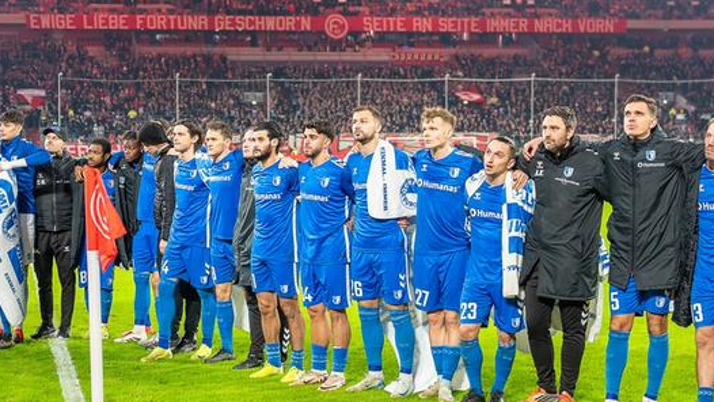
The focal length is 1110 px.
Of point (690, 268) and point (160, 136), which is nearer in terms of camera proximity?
point (690, 268)

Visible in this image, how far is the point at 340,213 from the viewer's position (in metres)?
9.73

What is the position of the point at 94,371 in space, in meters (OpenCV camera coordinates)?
(-1.38, 0.90, 5.77)

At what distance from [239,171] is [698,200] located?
4.66 metres

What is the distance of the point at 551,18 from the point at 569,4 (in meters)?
4.24

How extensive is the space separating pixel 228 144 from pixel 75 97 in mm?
34865

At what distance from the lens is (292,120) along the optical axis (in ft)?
137

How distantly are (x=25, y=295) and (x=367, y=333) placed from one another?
14.0ft

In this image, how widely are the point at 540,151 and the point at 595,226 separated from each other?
74cm

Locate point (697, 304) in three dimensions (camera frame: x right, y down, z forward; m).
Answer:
(2.42, 0.74, 8.07)

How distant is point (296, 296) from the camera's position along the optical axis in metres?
10.3

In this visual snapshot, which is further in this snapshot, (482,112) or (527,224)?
(482,112)

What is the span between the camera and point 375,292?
953 cm

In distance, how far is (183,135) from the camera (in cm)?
1140

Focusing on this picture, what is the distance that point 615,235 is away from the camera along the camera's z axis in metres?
8.32

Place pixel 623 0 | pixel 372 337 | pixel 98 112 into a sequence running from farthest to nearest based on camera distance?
pixel 623 0
pixel 98 112
pixel 372 337

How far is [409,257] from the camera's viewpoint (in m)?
9.45

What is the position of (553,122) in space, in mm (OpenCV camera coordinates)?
(1489, -593, 8562)

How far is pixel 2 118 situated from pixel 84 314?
374 cm

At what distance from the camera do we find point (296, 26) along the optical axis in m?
48.4

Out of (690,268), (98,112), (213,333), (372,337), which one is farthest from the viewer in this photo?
(98,112)

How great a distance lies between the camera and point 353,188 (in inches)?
383

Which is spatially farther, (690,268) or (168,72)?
(168,72)
